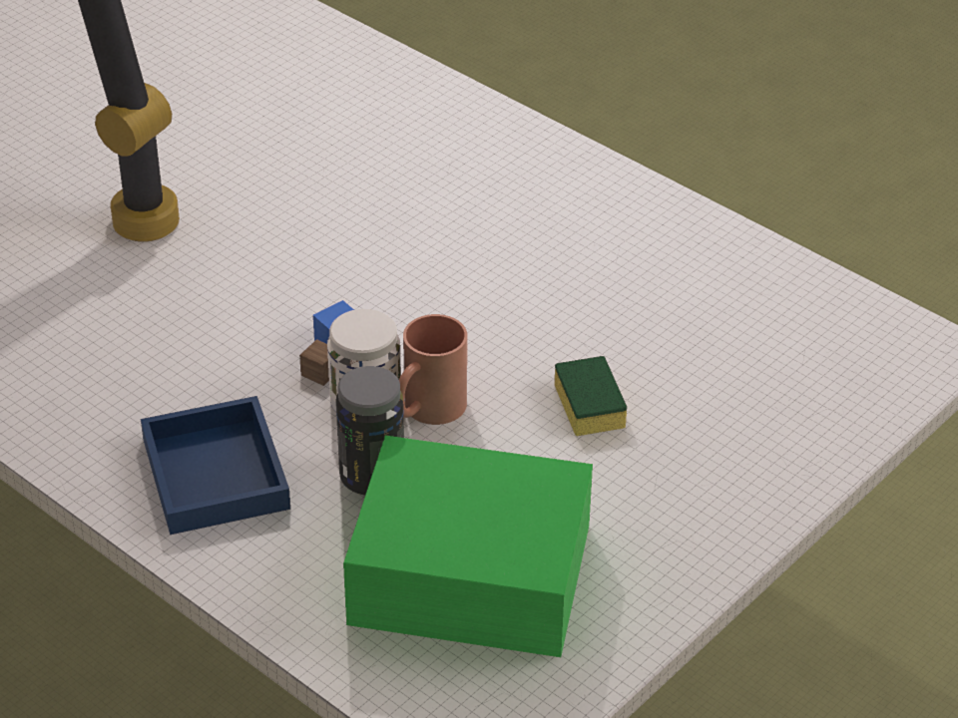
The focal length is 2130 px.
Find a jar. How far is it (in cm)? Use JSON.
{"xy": [366, 422], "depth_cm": 213.6}
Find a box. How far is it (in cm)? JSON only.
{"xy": [469, 545], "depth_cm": 203.5}
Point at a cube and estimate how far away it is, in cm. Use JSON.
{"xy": [315, 363], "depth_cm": 232.3}
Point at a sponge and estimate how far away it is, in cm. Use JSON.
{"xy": [590, 396], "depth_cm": 228.1}
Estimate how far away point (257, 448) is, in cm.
226.0
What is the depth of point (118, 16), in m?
2.366
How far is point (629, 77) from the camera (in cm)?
390.4
